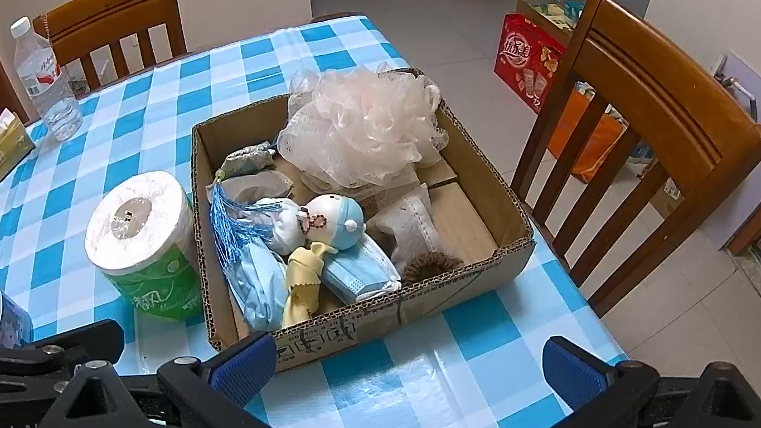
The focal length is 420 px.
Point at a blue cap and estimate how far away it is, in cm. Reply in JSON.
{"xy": [334, 219], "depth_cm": 31.0}
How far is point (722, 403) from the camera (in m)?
0.073
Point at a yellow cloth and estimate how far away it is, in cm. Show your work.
Location: (303, 286)
Edges: (285, 281), (320, 289)
Size in pixels = √((320 - 285)² + (289 - 281)²) = 36 px
Actual size ≈ 2.7 cm
Depth = focal length × actual size / size in pixels = 420 × 2.7 / 36 = 31.5 cm
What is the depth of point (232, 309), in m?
0.321
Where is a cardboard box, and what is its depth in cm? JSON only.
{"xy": [481, 205], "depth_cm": 38.1}
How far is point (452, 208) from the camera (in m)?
0.394
